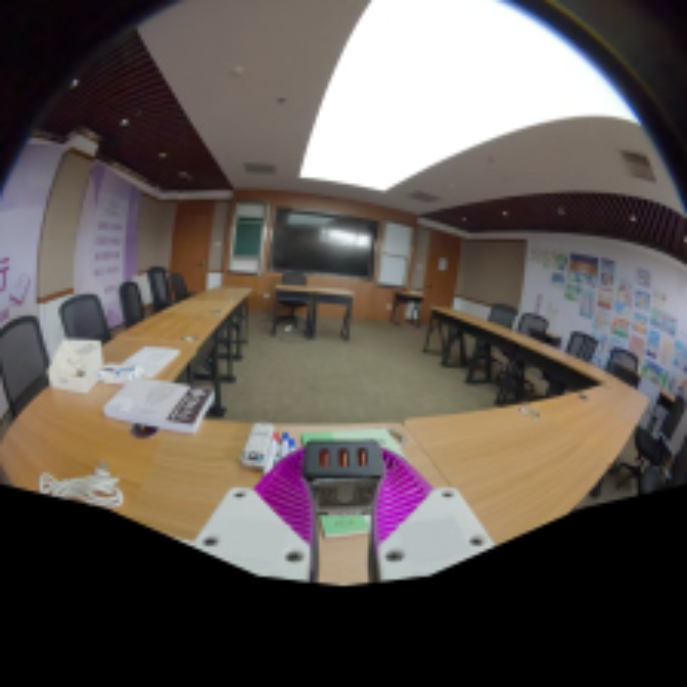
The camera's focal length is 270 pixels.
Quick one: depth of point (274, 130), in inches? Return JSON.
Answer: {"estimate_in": 87.1}
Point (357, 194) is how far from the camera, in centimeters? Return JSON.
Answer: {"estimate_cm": 480.4}
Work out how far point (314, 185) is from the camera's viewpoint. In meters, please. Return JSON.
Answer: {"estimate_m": 4.437}
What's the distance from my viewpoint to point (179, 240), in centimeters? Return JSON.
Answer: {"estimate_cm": 463.9}
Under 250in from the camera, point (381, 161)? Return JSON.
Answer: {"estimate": true}
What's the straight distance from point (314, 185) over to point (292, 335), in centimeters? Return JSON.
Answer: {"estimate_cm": 289.9}
